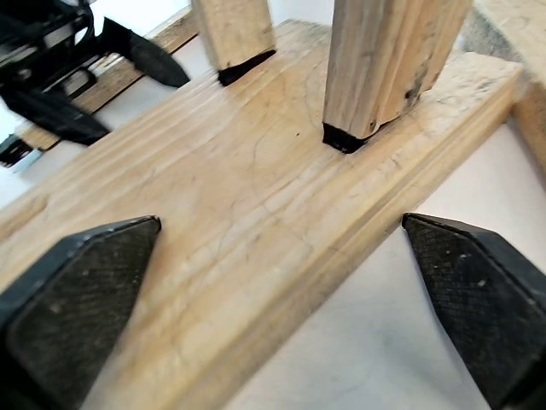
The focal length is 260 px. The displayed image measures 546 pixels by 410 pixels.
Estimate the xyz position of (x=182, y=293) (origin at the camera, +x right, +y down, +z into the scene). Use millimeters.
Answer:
(-29, 23, 80)

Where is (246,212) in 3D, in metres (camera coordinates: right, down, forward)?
(-0.011, -0.002, 0.097)

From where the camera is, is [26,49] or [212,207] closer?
[212,207]

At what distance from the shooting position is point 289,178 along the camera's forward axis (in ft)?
0.317

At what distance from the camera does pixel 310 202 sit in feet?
0.281

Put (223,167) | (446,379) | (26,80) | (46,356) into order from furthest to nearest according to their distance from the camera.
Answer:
1. (26,80)
2. (223,167)
3. (446,379)
4. (46,356)

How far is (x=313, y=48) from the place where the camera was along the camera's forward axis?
0.516 feet

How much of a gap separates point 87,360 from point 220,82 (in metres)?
0.155

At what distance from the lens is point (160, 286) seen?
0.084 meters

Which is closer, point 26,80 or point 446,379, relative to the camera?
point 446,379

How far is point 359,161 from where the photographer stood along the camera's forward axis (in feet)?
0.304

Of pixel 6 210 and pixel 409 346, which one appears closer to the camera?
pixel 409 346

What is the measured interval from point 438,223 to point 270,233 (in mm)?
51

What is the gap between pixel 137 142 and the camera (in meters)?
0.135

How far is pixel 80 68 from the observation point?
193 mm

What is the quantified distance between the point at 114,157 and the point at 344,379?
142mm

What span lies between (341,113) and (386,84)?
0.016 meters

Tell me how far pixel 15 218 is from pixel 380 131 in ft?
0.575

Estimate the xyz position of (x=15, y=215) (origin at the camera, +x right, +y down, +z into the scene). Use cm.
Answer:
(-13.1, -0.1, 12.9)

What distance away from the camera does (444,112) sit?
10.1 centimetres

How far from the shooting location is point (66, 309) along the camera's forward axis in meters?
0.057

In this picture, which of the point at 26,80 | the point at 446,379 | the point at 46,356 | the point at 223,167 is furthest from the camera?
the point at 26,80

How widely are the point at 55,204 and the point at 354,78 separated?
144 mm
